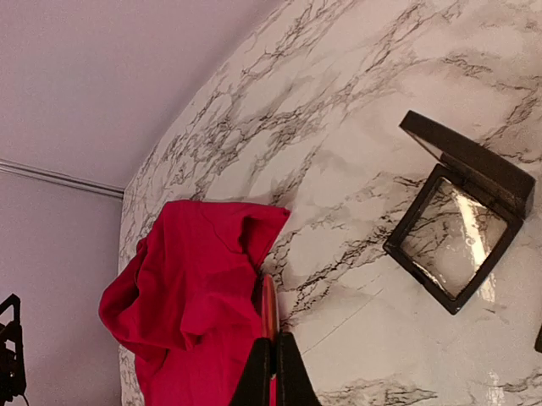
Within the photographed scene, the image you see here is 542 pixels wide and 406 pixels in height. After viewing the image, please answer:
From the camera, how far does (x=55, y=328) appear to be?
638 millimetres

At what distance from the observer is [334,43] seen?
27.5 centimetres

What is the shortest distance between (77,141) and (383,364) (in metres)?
0.818

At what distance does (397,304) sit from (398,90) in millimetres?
164

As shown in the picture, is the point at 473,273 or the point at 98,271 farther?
the point at 98,271

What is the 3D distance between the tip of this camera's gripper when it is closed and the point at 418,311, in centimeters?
12.5

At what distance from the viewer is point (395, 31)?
217mm

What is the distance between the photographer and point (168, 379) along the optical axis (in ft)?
1.298

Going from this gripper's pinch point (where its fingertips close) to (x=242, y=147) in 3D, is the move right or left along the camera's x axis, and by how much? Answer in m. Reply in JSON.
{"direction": "left", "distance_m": 0.029}

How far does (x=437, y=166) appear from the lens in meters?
0.167

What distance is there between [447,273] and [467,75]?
140 mm

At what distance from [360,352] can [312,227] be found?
0.114 metres

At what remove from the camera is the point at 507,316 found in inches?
4.69

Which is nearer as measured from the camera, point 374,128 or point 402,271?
point 402,271

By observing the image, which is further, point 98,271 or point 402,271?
point 98,271

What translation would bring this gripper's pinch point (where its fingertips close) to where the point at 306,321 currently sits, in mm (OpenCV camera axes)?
(35, 52, 141)

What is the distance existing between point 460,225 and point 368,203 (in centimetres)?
7.4

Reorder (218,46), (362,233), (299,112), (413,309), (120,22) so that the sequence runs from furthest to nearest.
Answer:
(218,46)
(120,22)
(299,112)
(362,233)
(413,309)

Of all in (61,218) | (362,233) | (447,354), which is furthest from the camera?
(61,218)

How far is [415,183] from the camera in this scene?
7.36 inches

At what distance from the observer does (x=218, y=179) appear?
0.398 metres

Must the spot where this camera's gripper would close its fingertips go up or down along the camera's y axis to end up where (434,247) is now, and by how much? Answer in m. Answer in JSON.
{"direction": "up", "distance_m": 0.022}

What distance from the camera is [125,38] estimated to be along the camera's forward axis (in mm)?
425

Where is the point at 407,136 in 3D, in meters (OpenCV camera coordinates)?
(0.107, -0.048, 0.197)

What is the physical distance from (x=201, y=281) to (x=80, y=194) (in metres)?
0.735

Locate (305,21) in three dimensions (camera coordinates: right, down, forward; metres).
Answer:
(0.052, -0.227, 0.320)

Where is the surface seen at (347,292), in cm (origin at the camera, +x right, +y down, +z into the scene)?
(6.4, 7.0, 21.2)
